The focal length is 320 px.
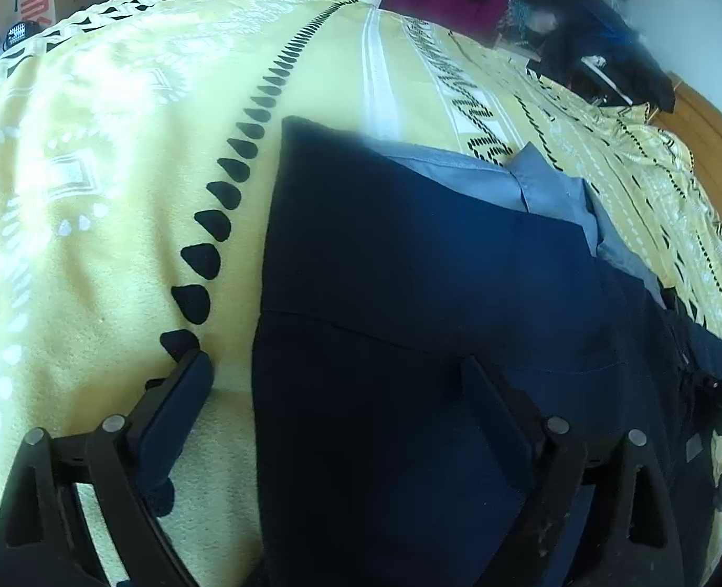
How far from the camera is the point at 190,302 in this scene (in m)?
0.099

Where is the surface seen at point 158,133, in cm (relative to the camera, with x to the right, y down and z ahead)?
(-10.2, -8.1, 12.5)

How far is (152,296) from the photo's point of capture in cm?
9.2

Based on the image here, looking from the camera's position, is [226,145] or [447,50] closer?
[226,145]

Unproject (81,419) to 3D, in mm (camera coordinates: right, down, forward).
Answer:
(-83, 40, 64)

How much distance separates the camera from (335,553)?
74 mm

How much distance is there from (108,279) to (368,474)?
0.358ft

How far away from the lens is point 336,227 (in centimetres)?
13.0

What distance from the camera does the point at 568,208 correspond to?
0.219 m

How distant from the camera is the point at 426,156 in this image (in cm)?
18.8

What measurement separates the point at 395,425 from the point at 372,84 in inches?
9.87

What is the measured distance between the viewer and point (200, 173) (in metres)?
0.123

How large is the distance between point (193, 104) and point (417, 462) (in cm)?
20.9

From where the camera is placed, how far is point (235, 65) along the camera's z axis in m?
0.183

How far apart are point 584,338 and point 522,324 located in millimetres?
55

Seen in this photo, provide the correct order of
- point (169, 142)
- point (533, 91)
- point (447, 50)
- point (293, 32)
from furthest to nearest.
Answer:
point (533, 91) > point (447, 50) > point (293, 32) > point (169, 142)

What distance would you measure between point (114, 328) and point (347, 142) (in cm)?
14.2

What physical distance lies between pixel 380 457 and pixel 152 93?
224 mm

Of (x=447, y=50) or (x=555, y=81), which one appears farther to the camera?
(x=555, y=81)

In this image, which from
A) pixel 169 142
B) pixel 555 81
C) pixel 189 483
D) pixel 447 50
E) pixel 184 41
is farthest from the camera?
pixel 555 81

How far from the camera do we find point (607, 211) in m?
0.301

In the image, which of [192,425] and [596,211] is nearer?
[192,425]

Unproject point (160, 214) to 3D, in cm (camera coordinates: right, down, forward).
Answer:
(-7.8, -3.0, 10.6)
